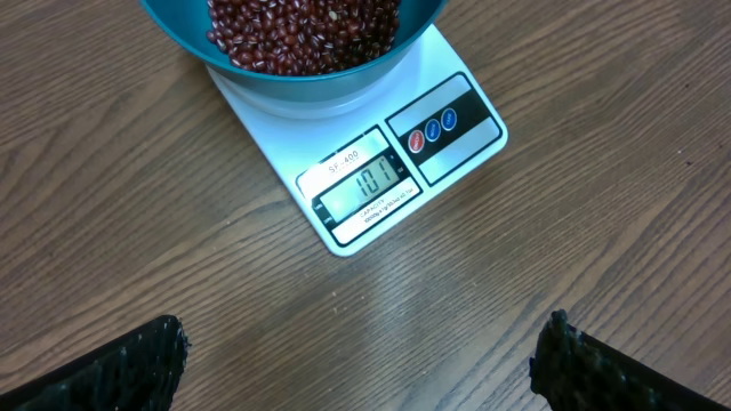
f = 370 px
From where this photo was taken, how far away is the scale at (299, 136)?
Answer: ~24.5 centimetres
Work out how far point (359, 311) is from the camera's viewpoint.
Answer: ~25.2 centimetres
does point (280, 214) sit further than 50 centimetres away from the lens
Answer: no
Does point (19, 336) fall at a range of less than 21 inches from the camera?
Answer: yes
